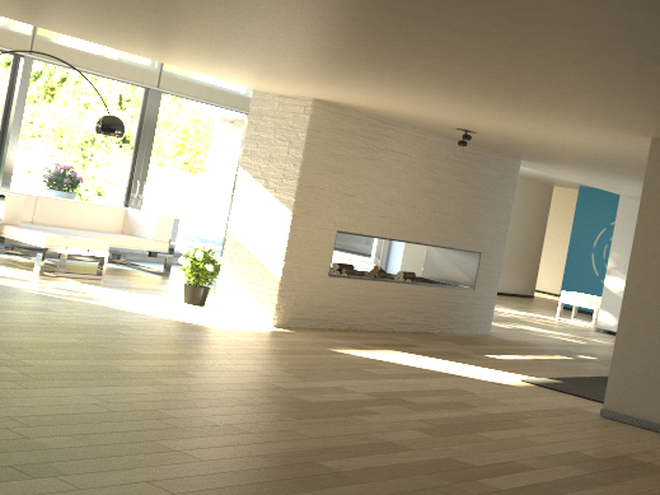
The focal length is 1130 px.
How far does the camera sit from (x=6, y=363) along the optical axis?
19.2 ft

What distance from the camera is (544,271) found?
2448 centimetres

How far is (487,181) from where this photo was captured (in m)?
11.9

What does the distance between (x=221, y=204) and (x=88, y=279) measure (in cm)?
427

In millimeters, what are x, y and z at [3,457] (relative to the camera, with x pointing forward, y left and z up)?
(4103, 1180, -756)

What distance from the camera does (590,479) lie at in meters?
5.63

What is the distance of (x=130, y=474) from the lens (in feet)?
13.8

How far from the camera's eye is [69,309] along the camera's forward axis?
27.2 ft

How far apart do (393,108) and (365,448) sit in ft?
13.9

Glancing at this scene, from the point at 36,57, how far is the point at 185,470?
851cm

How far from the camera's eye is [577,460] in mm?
6072

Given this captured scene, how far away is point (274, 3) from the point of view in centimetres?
504

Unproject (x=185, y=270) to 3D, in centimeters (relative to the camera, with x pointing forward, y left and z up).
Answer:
(1002, 129, -20)

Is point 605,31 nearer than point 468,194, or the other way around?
point 605,31

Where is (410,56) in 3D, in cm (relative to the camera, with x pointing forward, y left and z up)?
(595, -43, 101)

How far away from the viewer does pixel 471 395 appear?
7.71 m

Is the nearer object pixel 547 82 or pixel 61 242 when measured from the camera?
pixel 547 82

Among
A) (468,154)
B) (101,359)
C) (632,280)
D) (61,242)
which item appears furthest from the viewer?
(468,154)

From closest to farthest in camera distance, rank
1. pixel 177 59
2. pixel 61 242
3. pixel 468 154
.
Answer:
1. pixel 177 59
2. pixel 61 242
3. pixel 468 154

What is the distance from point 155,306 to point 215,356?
2289 millimetres

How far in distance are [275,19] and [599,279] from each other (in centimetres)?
1504

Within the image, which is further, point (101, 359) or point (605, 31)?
point (101, 359)

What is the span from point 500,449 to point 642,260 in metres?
2.36
